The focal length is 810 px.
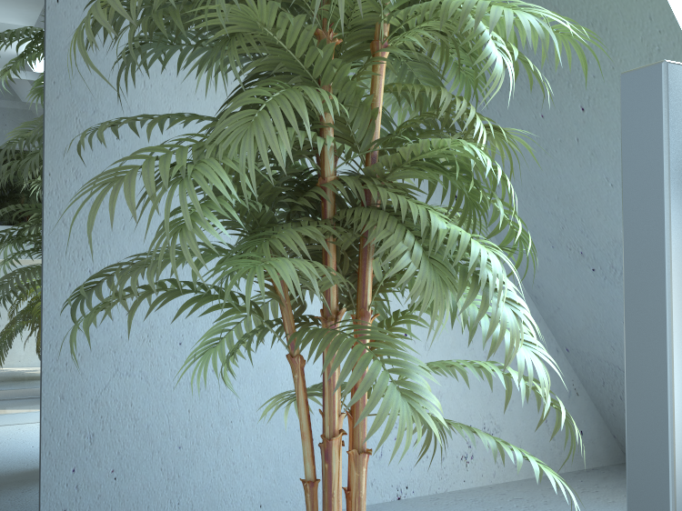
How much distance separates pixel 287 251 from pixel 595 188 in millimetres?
1247

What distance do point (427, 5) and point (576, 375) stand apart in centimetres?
225

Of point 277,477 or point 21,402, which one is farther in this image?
point 277,477

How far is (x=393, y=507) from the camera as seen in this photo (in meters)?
2.66

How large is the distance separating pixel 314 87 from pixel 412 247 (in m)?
0.31

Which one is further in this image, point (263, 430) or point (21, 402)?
point (263, 430)

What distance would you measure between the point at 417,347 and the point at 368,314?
1.40m

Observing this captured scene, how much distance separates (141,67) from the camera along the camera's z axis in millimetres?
2397

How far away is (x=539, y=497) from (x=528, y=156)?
46.1 inches

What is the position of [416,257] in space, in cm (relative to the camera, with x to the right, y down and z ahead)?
(12, 0, 125)

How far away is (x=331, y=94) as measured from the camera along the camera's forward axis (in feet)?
4.40

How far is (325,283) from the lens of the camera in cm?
137

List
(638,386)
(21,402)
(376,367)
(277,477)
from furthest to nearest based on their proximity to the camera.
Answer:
(277,477) → (21,402) → (376,367) → (638,386)

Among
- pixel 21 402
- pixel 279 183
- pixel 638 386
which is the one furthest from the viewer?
pixel 21 402

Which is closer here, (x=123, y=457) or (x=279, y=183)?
(x=279, y=183)

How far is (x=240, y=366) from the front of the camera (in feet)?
8.24

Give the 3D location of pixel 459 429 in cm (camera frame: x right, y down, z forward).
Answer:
(21, 30, 139)

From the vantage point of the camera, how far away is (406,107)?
1.74 m

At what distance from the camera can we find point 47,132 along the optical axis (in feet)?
7.46

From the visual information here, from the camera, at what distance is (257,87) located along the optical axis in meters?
1.28

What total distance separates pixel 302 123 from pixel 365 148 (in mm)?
220

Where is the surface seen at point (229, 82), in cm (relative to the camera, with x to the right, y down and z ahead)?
(-35, -54, 252)

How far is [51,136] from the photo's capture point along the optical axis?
228cm
